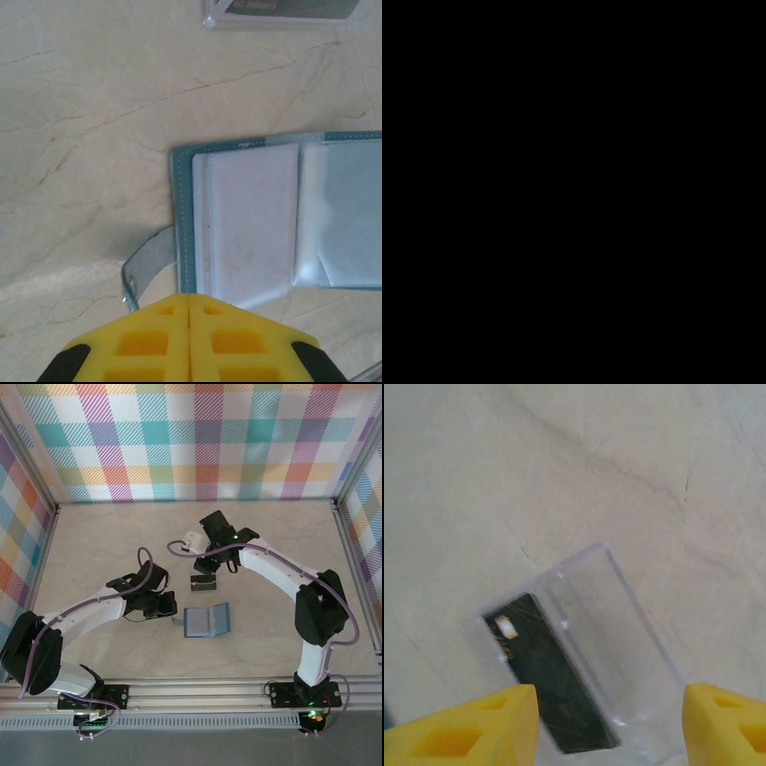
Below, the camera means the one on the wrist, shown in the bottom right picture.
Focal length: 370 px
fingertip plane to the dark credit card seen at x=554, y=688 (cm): 6.5
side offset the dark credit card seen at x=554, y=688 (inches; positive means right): -1.0
